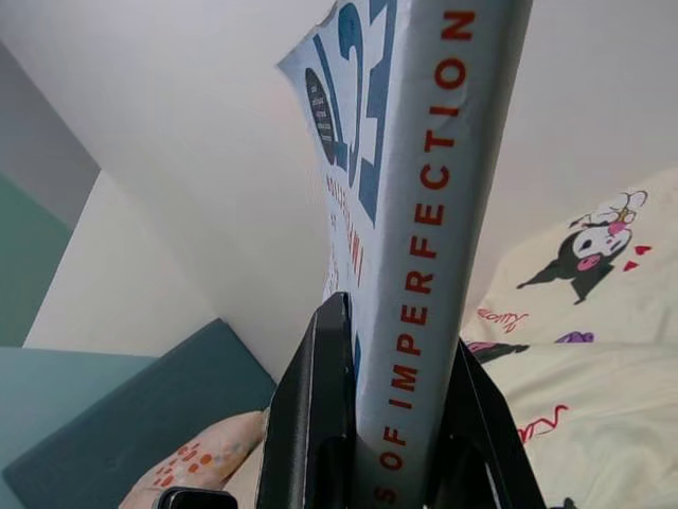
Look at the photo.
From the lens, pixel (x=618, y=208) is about 74 cm away.
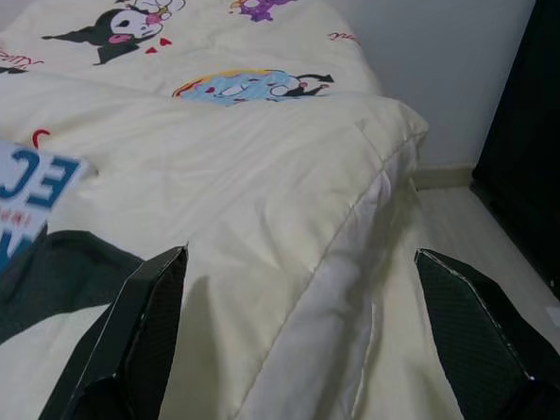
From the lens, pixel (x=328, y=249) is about 16 cm away.
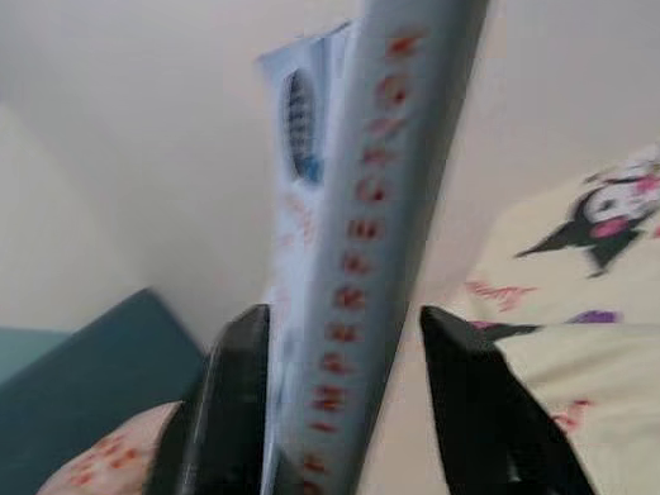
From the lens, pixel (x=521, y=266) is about 79 cm away.
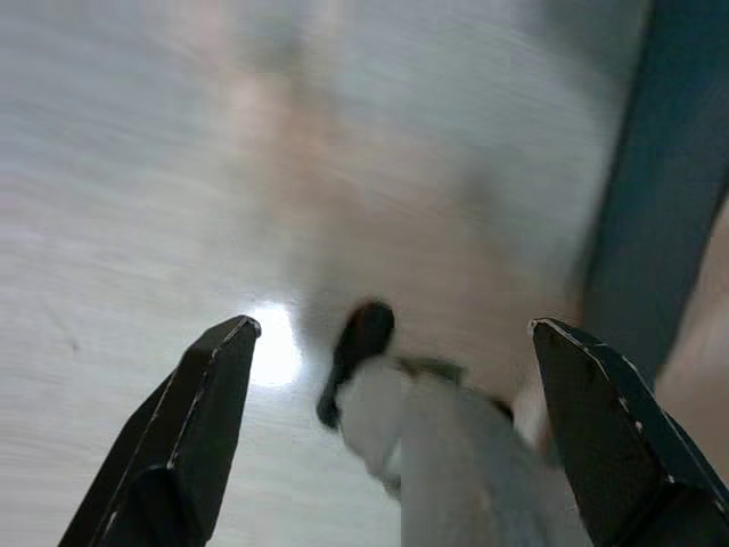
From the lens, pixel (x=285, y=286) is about 56 cm away.
